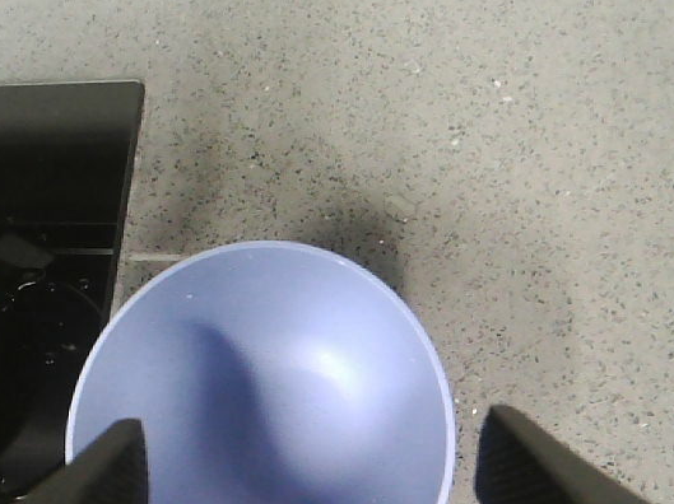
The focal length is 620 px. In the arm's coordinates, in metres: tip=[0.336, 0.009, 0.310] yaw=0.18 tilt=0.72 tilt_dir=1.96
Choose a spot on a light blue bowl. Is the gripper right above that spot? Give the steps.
Light blue bowl: pixel (280, 378)
Spot straight below the gripper: (386, 484)
Error right in the picture ≈ -0.051 m
Error up in the picture ≈ 0.052 m
Picture right, in the arm's axes = (cos(yaw), sin(yaw)) = (cos(0.18), sin(0.18)) = (0.984, 0.179)
Picture up, in the arm's axes = (-sin(yaw), cos(yaw)) = (-0.179, 0.984)
Move = error right × picture right + error up × picture up = -0.051 × (0.984, 0.179) + 0.052 × (-0.179, 0.984) = (-0.059, 0.042) m
Target = tip + move = (0.336, 0.009) + (-0.059, 0.042) = (0.277, 0.051) m
Length of the move = √((-0.059)² + 0.042²) = 0.072 m
Lined up (within 0.02 m)? 0.072 ≥ 0.02, so no
